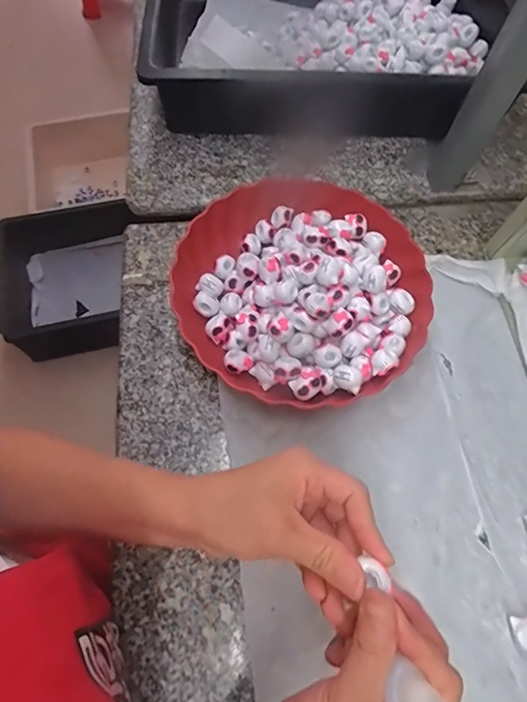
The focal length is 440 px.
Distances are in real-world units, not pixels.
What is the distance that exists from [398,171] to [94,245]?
3.511 ft

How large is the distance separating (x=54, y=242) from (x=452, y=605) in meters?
1.31

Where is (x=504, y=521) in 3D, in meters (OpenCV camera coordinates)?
(0.205, 0.145, 0.394)

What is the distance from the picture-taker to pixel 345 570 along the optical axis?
0.808ft

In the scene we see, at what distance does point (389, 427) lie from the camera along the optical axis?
0.42m

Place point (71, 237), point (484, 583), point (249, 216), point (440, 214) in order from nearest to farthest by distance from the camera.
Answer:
1. point (484, 583)
2. point (249, 216)
3. point (440, 214)
4. point (71, 237)

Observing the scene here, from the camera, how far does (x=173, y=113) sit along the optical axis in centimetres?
50.9

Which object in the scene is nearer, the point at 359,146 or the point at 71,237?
the point at 359,146

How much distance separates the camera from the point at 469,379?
441 millimetres

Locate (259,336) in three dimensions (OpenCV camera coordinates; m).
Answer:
(-0.004, -0.014, 0.413)

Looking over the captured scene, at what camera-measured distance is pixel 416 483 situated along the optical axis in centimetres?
40.3

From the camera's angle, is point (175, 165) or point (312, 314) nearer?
point (312, 314)

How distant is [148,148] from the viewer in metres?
0.53

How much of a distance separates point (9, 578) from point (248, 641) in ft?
0.68

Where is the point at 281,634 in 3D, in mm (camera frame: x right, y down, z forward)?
(13, 217, 355)

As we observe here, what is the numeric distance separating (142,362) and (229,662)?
25.6cm

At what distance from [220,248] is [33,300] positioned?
38.90 inches

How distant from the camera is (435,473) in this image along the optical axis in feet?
1.33

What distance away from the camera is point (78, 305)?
1298 millimetres

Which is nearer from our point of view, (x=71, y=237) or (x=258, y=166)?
(x=258, y=166)

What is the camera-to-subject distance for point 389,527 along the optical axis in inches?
15.16

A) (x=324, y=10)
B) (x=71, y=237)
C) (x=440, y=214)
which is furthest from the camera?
(x=71, y=237)

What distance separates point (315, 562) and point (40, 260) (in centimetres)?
130.9
